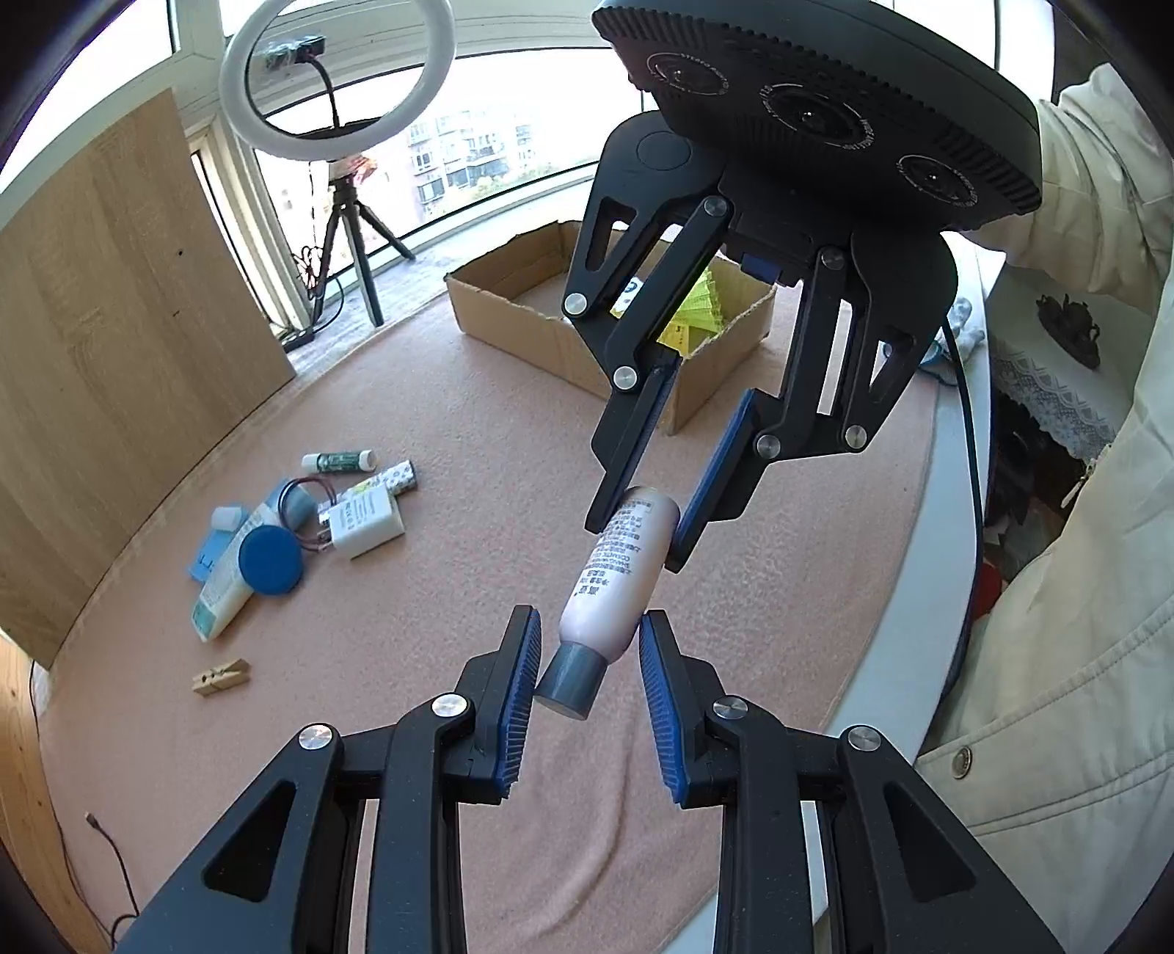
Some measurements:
### Would a gripper nudging the white charger straight to the image's closest side edge push it left or right? Return JSON.
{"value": "left"}

### If a depth map placed the white bottle seen at x=617, y=581 at the distance where the white charger really is, would the mapped distance for the white bottle seen at x=617, y=581 be too low or too high? Return JSON.
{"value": "too high"}

### To push the white charger off the nearer of the photo's left and right edges, which side of it do I poke, left or right? Return JSON.
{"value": "right"}

### Suppose scene points in front of the lens get negative z values. Which object's z is the maximum of the two, the white charger or the white bottle seen at x=617, y=581? Return JSON.
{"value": "the white bottle"}

